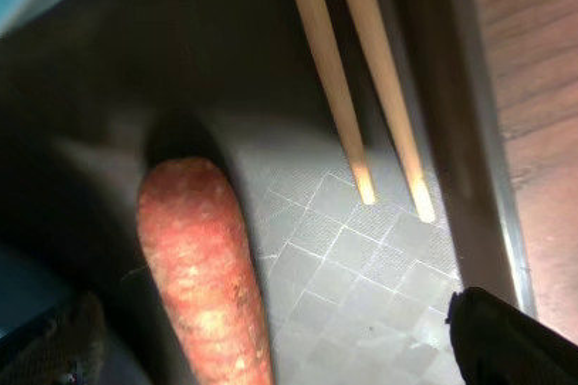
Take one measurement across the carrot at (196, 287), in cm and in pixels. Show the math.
Real size ~ 2.5 cm
Endpoints: (161, 296), (253, 275)
Size in pixels = sqrt((253 - 161)**2 + (296 - 275)**2) = 94 px
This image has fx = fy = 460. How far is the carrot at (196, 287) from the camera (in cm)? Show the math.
Distance = focal length * real size / size in pixels = 460 * 2.5 / 94 = 12.2 cm
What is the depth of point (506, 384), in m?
0.071
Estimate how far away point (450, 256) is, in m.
0.137
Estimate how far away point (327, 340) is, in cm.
14.9
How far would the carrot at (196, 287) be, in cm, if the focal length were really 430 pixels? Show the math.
Distance = focal length * real size / size in pixels = 430 * 2.5 / 94 = 11.4 cm
